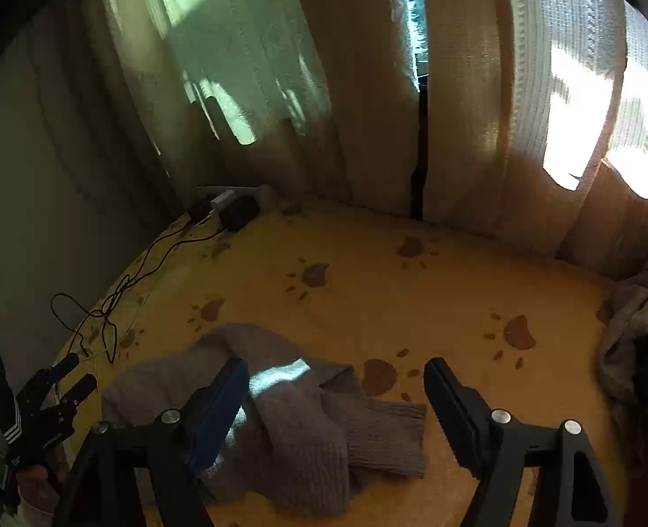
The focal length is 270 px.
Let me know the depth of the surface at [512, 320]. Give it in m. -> 0.236
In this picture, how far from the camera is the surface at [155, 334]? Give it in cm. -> 34.9
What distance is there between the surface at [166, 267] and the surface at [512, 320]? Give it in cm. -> 56.1
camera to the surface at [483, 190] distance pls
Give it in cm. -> 28.3
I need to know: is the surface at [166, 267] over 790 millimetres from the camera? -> no
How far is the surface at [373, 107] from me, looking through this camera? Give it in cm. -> 28.2
